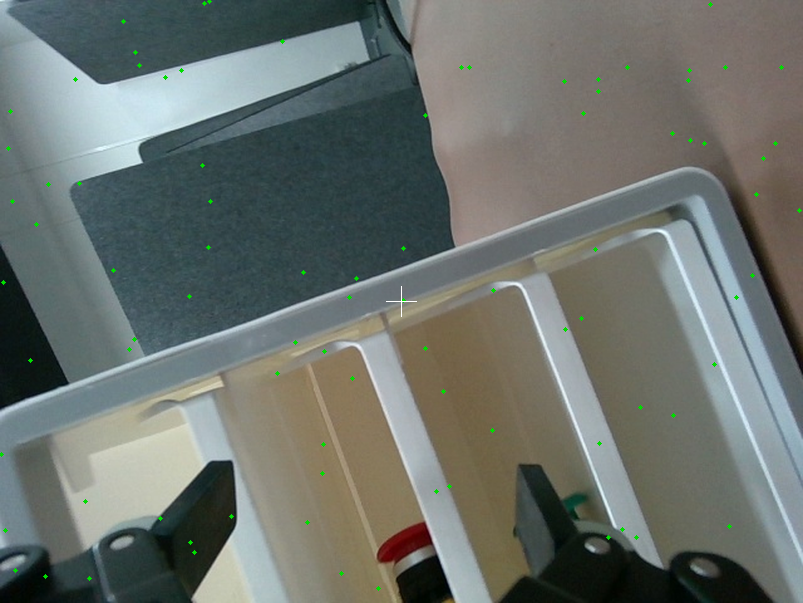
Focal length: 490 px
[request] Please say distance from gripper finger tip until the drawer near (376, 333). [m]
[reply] 0.055
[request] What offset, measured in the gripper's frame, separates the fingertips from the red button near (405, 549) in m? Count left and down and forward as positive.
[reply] -0.010, 0.067, 0.075
